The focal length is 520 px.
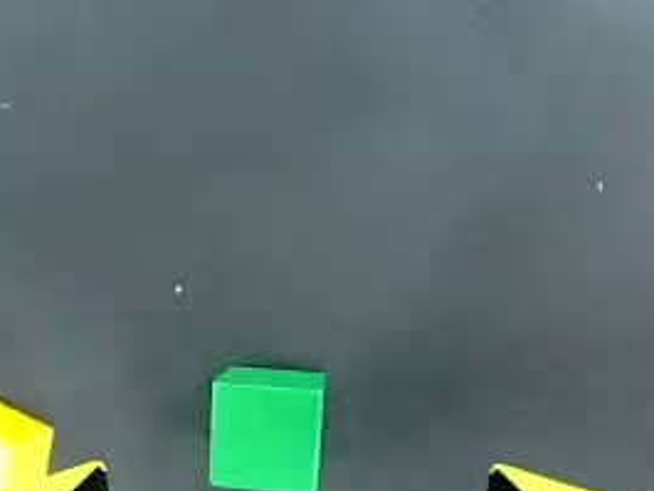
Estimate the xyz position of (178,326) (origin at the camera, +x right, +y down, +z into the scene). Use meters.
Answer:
(-0.048, 0.026, 0.163)

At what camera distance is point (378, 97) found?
169 millimetres

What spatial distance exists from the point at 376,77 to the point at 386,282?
0.069 meters

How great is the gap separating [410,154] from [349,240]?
3.5cm

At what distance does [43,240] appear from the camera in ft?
0.546

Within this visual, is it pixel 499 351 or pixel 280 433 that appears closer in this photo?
pixel 280 433

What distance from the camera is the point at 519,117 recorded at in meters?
0.168

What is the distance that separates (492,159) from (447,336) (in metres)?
0.061

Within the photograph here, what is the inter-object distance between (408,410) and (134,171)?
121 mm

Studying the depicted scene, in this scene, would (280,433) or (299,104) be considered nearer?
(280,433)

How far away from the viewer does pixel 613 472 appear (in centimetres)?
15.6

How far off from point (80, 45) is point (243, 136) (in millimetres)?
78

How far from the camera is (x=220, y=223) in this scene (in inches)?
6.54

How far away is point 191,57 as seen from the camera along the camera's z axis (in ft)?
0.563

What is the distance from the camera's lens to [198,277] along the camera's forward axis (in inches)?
6.48

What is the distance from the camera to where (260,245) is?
0.165 meters

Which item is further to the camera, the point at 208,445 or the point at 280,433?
the point at 208,445

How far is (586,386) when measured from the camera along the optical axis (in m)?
0.160

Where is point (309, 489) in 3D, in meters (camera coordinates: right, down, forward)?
(-0.004, 0.065, 0.129)

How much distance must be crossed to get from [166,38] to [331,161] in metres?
0.077

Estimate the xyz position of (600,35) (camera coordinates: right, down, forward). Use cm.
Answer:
(10.7, -8.3, 17.1)
